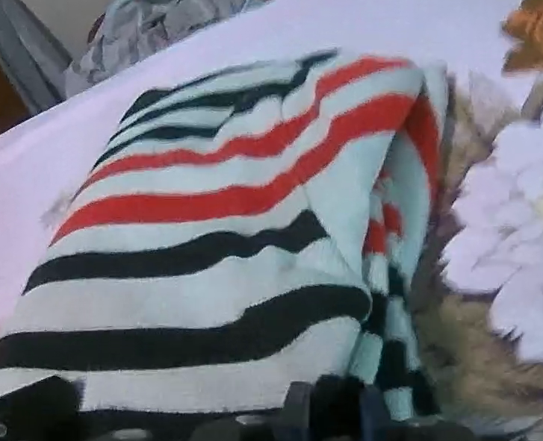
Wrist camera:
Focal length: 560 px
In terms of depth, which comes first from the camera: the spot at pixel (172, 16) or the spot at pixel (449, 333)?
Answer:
The spot at pixel (449, 333).
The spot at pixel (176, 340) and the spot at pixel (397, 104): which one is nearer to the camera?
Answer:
The spot at pixel (176, 340).
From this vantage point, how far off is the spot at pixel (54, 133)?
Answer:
~574 mm.
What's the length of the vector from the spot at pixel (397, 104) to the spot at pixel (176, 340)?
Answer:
~141 mm.
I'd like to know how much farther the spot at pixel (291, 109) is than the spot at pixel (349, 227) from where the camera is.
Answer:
~75 mm.
